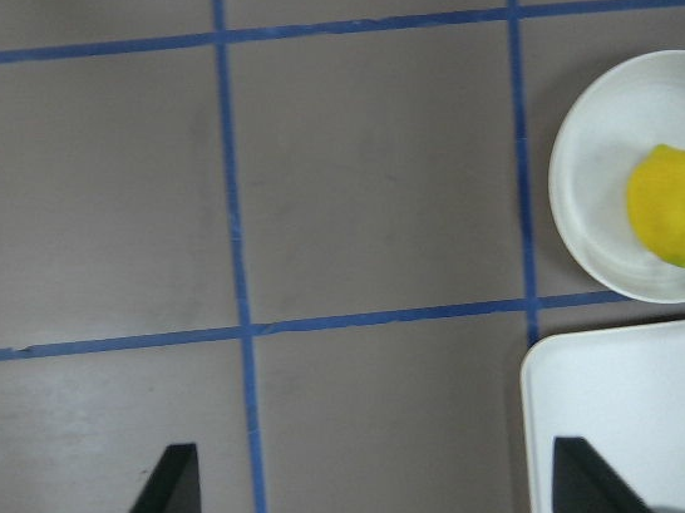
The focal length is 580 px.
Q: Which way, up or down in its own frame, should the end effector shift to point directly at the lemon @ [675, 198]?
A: Up
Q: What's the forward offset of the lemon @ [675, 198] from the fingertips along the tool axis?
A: About 27.8 cm
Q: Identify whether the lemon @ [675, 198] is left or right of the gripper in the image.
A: Right
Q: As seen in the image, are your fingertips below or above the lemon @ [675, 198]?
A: Below
